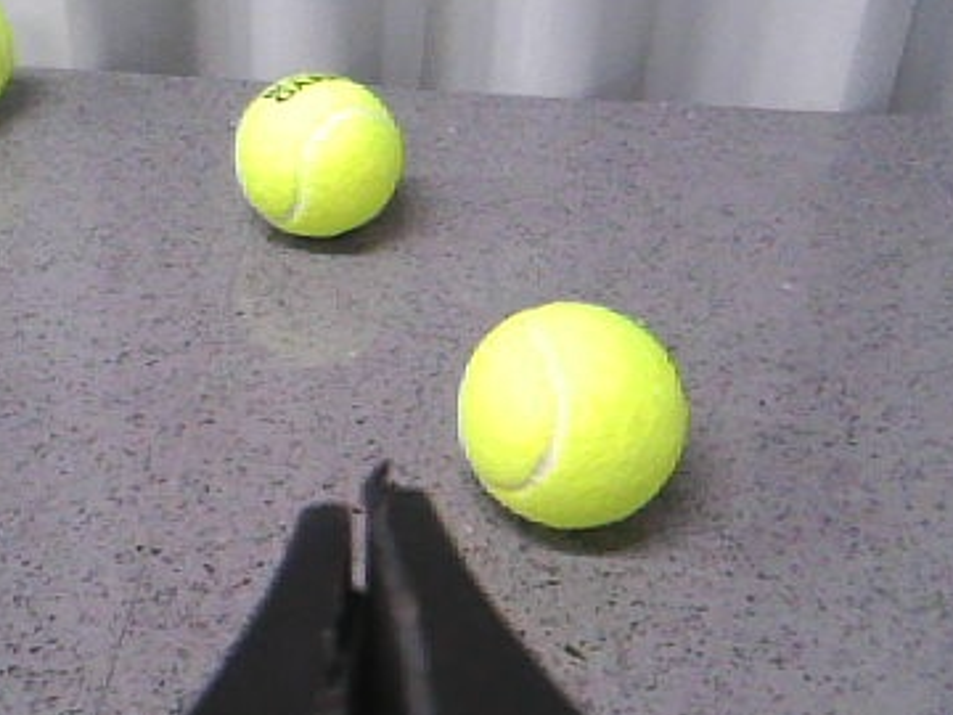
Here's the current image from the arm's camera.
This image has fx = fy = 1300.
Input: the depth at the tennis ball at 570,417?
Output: 36.5 cm.
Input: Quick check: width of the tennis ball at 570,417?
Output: 6.7 cm.
